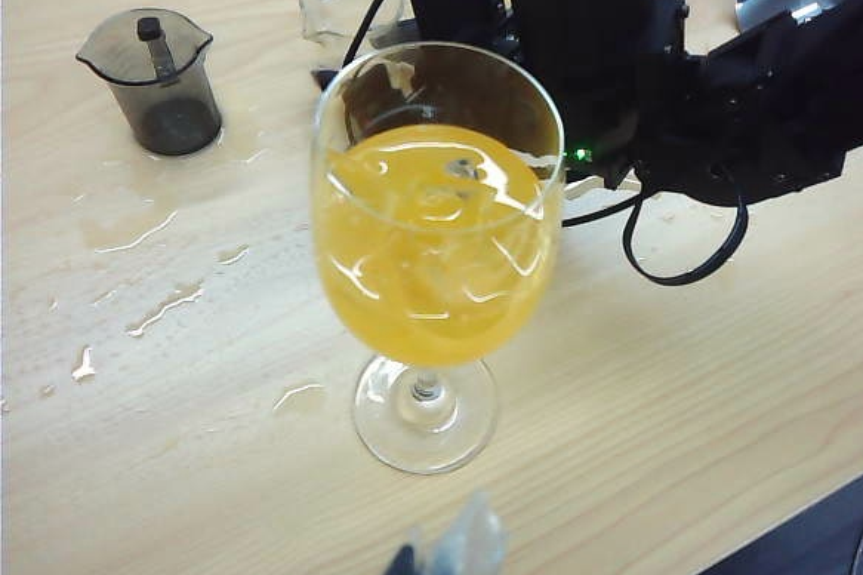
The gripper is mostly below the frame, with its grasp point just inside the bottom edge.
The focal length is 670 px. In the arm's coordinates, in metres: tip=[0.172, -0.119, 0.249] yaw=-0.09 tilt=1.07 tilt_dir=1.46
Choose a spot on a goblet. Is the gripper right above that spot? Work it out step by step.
Goblet: at (437, 243)
Going straight down, the gripper lands: below the image
Error right in the image ≈ -0.003 m
Error up in the image ≈ 0.085 m
Image right, in the arm's axes = (cos(yaw), sin(yaw)) = (cos(-0.09), sin(-0.09)) = (0.996, -0.090)
Image up, in the arm's axes = (-sin(yaw), cos(yaw)) = (0.090, 0.996)
Move = error right × image right + error up × image up = -0.003 × (0.996, -0.090) + 0.085 × (0.090, 0.996) = (0.005, 0.085) m
Target = tip + move = (0.172, -0.119) + (0.005, 0.085) = (0.177, -0.034) m
Distance to move = √(0.005² + 0.085²) = 0.085 m
Lined up (within 0.02 m)? 0.085 ≥ 0.02, so no
